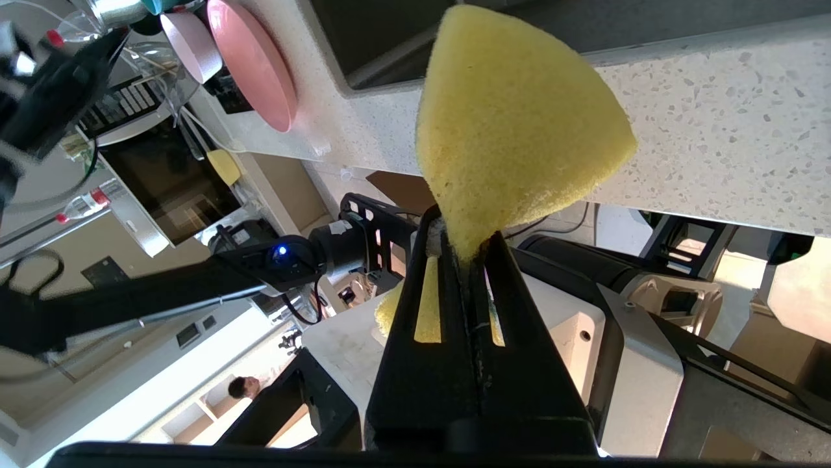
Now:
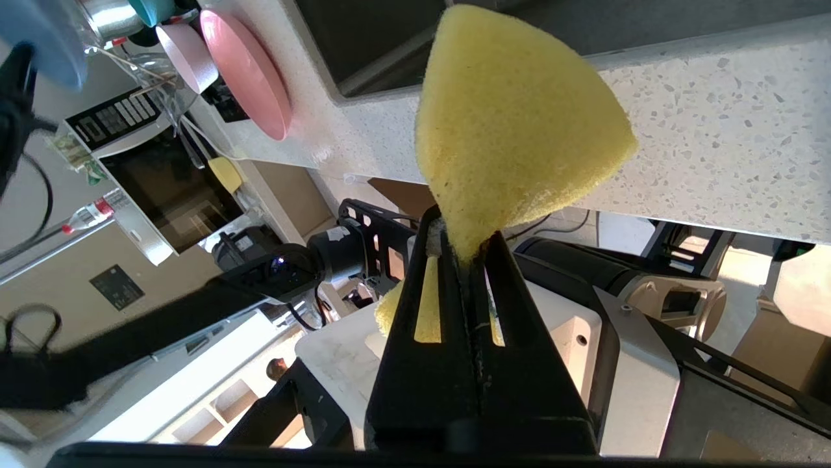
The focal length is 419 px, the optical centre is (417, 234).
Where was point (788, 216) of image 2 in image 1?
[802, 211]
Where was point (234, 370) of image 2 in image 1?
[226, 365]
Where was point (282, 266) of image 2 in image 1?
[284, 256]
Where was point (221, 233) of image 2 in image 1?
[217, 225]
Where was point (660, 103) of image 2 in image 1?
[678, 97]
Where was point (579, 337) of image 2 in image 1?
[583, 332]
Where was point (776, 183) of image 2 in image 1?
[792, 178]
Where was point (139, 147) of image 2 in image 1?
[138, 137]
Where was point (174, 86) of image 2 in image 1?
[175, 76]
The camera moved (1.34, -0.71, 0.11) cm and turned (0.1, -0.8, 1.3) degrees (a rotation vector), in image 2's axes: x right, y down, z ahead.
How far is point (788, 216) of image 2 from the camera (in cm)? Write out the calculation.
In image 1: (802, 211)
Lens distortion: small
Corrected for the turn = (802, 211) rotated by (-0.1, 0.8, -1.3) degrees = (812, 203)
Shift in x = 812 − 788 = 24 px
Pixels from centre = 812 − 417 = 395 px
Depth = (focal length × move right − pixels from centre × move ahead) / shift = (419 × 1.34 − 395 × 0.11) / 24 = (561.46 − 43.45) / 24 = 518.01 / 24 = 21.6 cm
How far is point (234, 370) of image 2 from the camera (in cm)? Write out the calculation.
In image 1: (226, 365)
Lens distortion: small
Corrected for the turn = (226, 365) rotated by (-0.1, 0.8, -1.3) degrees = (236, 369)
Shift in x = 236 − 234 = 2 px, too small to triangulate
Depth ≈ 339.0 cm
